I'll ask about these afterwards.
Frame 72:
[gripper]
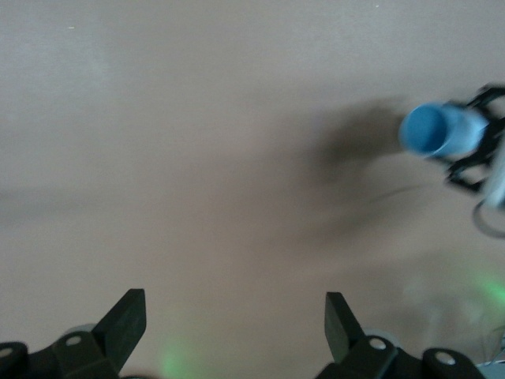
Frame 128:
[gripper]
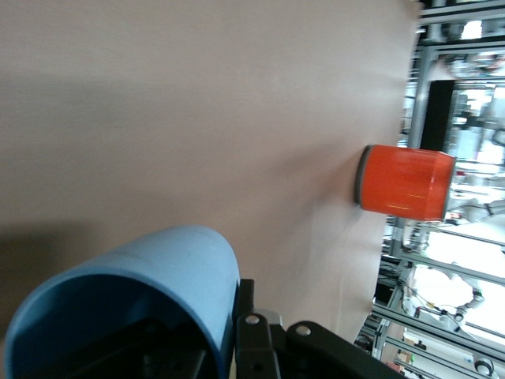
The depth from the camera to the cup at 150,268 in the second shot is 9.8 centimeters.
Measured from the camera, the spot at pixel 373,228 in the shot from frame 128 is 102.4 centimeters away.
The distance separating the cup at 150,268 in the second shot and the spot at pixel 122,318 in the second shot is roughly 8.3 centimeters.
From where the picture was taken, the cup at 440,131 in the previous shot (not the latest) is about 42.7 centimeters away.
